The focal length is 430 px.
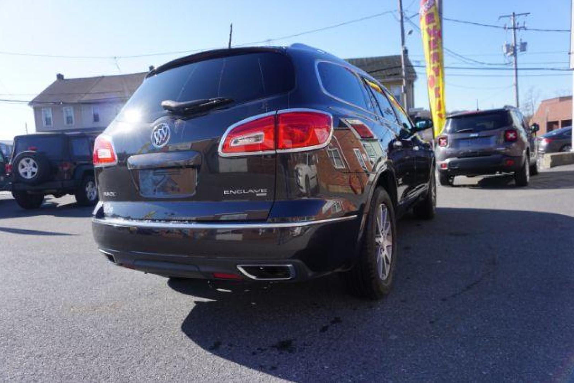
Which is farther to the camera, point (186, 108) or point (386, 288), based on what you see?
point (386, 288)

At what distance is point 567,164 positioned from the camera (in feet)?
47.9

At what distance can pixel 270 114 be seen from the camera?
93.4 inches

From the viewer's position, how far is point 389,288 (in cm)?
321

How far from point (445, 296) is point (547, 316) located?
25.5 inches

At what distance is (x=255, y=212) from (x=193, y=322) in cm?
109

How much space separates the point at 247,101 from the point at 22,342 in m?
2.09

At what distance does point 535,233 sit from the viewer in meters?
4.99

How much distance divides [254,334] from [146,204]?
1.05 meters

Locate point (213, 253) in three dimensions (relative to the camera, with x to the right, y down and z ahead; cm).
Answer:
(-40, 34, 238)

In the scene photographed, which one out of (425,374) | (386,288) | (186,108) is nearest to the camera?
(425,374)

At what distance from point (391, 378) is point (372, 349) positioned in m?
0.30

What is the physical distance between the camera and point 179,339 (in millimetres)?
2693

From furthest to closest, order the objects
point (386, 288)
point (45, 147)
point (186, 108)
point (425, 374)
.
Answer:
point (45, 147), point (386, 288), point (186, 108), point (425, 374)

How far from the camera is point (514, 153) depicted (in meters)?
8.75

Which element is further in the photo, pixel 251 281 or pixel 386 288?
pixel 386 288

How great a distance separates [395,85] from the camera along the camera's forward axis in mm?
33642

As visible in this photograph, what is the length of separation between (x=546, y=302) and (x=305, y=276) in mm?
1817

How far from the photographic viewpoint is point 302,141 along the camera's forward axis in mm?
2359

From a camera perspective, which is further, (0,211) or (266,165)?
(0,211)

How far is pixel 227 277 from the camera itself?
96.7 inches

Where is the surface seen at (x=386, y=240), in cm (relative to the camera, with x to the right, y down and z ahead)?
(77, 38, 333)

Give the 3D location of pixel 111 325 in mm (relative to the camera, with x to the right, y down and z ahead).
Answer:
(-1193, 912, 2953)
